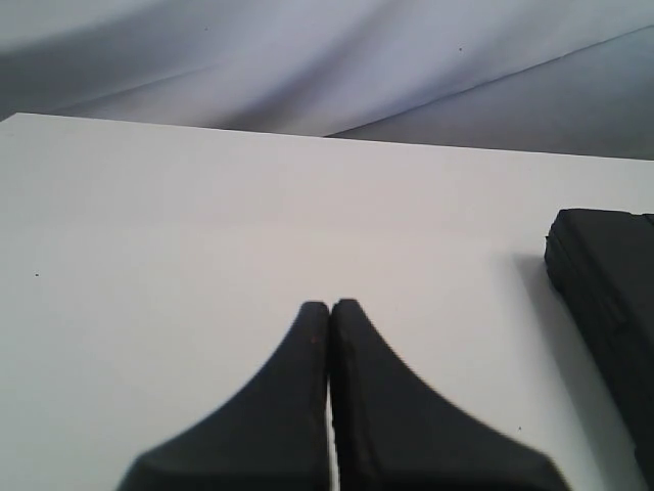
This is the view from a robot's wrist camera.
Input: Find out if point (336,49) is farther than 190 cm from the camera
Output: No
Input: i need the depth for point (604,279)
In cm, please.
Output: 35.5 cm
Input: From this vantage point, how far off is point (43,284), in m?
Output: 0.420 m
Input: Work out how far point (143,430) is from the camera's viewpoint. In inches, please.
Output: 12.2 in
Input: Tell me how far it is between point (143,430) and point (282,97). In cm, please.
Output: 72.2 cm
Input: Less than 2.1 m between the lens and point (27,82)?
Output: Yes
